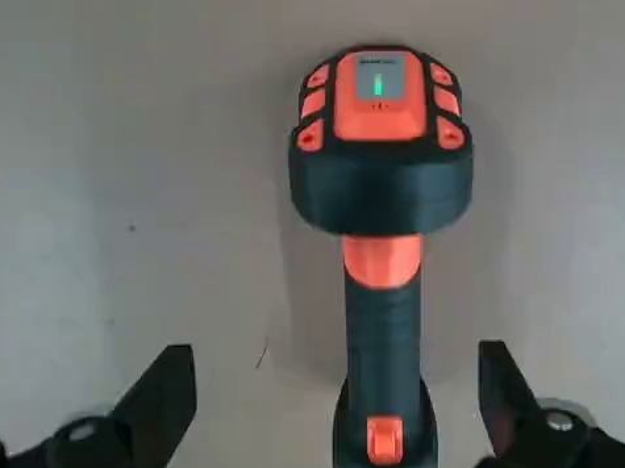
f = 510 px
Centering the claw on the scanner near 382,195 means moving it 1.3 centimeters to the right and 4.4 centimeters up.
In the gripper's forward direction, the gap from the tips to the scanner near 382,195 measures 2.2 centimeters.
